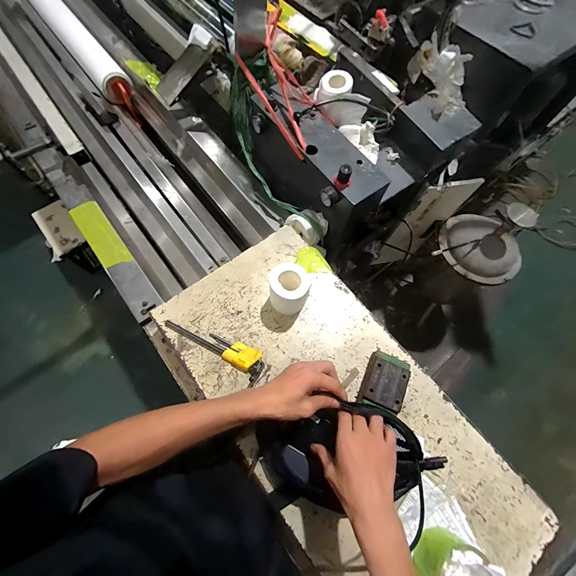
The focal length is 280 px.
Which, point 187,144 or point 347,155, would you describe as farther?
point 187,144

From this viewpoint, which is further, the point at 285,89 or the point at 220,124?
the point at 220,124

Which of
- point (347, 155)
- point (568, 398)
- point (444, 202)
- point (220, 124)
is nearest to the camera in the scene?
point (347, 155)

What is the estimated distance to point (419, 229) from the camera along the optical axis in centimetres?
119.6

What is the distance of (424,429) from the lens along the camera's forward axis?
53.8 centimetres

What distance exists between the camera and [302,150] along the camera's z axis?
64.3 centimetres

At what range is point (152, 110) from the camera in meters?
1.026

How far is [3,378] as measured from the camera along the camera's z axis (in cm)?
145.4

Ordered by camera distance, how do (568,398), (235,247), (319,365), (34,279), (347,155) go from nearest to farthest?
(319,365)
(347,155)
(235,247)
(568,398)
(34,279)

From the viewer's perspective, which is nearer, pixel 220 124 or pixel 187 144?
pixel 187 144

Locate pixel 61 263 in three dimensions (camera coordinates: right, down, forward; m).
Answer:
(-1.223, -0.134, 1.499)

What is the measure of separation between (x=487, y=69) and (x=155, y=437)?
52.11 inches

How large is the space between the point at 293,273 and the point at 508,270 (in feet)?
3.265

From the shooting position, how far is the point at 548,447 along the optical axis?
1.322 m

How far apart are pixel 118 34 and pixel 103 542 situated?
138.9cm

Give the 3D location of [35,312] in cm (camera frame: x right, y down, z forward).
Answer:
(-137.8, 13.6, 152.1)

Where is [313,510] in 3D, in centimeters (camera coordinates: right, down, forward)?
(4.5, 38.5, 48.2)

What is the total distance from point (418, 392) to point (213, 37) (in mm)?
1086

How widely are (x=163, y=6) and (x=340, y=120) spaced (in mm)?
872

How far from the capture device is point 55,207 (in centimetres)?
137.5

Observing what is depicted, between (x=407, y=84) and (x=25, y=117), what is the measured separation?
1.278 meters

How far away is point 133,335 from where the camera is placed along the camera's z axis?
5.665 feet

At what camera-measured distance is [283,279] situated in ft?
1.769
